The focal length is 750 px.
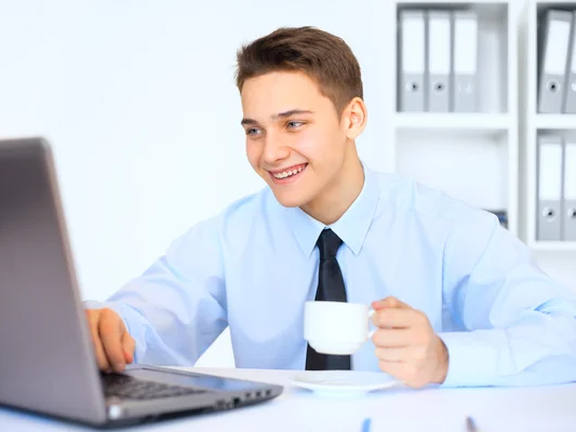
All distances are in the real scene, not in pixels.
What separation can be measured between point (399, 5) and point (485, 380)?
188 cm

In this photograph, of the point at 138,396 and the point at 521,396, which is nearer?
the point at 138,396

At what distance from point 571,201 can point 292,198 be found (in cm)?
144

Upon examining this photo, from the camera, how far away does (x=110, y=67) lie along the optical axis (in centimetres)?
307

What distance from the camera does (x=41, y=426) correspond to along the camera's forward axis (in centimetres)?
75

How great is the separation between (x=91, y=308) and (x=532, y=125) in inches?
74.2

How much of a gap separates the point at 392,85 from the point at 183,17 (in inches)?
38.8

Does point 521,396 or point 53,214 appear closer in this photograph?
point 53,214

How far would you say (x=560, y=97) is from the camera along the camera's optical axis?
8.59 ft

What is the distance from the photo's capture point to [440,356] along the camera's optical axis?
1.01 m

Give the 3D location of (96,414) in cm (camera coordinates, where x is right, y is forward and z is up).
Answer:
(-17, 65, -17)

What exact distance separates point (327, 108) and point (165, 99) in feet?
4.97

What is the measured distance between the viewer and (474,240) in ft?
4.93

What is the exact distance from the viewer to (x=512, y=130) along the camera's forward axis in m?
2.61

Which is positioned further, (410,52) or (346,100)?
(410,52)

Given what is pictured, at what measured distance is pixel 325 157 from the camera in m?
1.63

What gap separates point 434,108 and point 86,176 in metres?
1.43

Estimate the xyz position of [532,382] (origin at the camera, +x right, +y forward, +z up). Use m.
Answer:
(0.34, 1.05, -0.24)

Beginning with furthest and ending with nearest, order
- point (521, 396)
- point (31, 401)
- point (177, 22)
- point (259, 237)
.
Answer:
point (177, 22), point (259, 237), point (521, 396), point (31, 401)

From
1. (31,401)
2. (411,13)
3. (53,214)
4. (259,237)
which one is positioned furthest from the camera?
(411,13)

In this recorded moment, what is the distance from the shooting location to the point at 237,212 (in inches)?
67.1

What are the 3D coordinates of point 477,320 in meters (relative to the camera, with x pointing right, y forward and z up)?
(0.37, 1.47, -0.21)

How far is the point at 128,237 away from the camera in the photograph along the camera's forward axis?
3.03m
